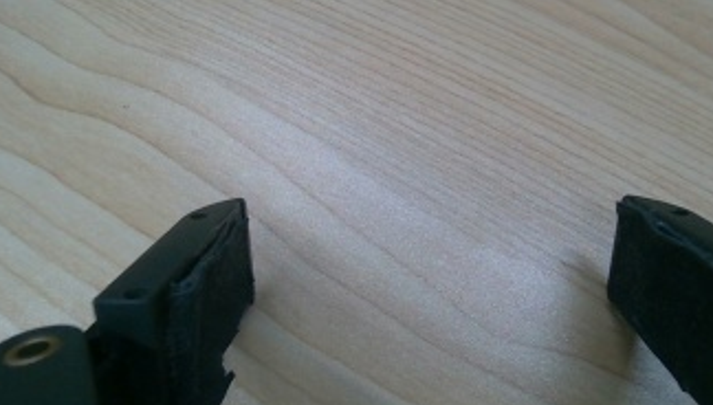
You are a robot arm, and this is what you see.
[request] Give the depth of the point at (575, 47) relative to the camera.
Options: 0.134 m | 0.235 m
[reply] 0.134 m
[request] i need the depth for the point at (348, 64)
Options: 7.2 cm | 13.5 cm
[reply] 13.5 cm
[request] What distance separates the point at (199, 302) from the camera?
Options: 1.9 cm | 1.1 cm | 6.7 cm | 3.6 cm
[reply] 6.7 cm
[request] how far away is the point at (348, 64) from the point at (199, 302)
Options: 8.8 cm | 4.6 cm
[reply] 8.8 cm
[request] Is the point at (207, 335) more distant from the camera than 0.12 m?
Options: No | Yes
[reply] No
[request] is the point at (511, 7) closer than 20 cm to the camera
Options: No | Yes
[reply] Yes
